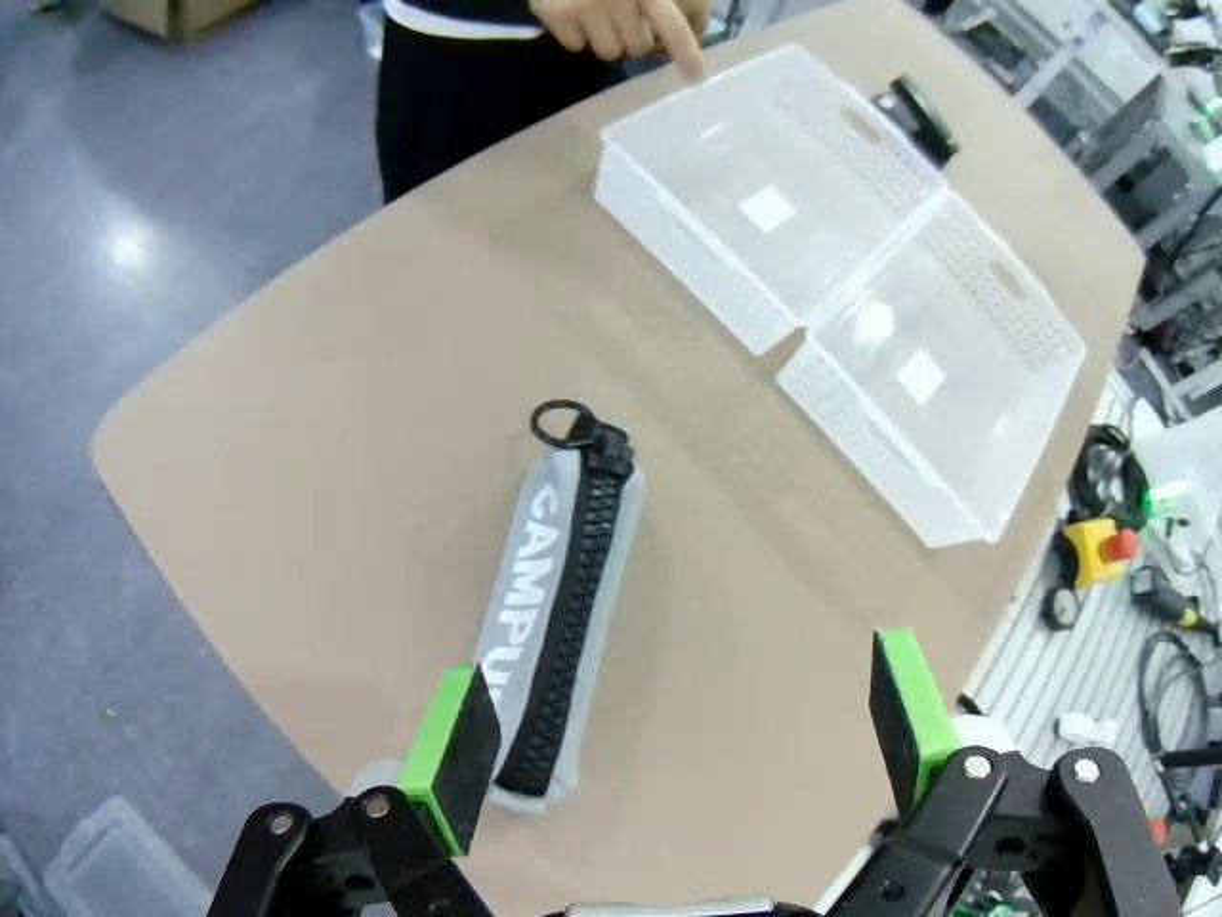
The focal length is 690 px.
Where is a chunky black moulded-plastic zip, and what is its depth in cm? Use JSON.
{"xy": [604, 447], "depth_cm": 39.0}
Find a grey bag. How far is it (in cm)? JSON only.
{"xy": [583, 491], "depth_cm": 37.2}
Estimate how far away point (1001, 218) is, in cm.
71.1
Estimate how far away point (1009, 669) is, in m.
0.686
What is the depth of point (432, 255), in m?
0.492
